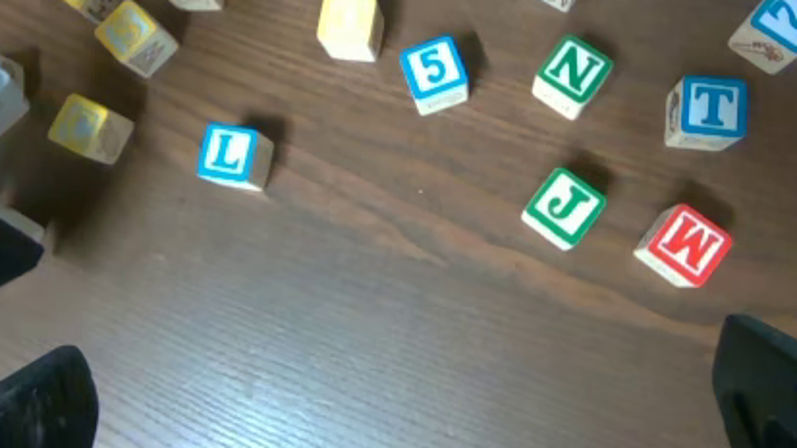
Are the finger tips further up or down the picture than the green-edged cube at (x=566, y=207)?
Down.

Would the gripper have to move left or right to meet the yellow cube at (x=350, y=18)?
Left.

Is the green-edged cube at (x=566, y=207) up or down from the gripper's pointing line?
Down.

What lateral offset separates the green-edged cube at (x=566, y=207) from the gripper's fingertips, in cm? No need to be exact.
9 centimetres to the right.

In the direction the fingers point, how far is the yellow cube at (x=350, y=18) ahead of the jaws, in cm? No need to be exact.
Roughly 28 centimetres.

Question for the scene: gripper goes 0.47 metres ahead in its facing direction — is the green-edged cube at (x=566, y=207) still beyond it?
No.

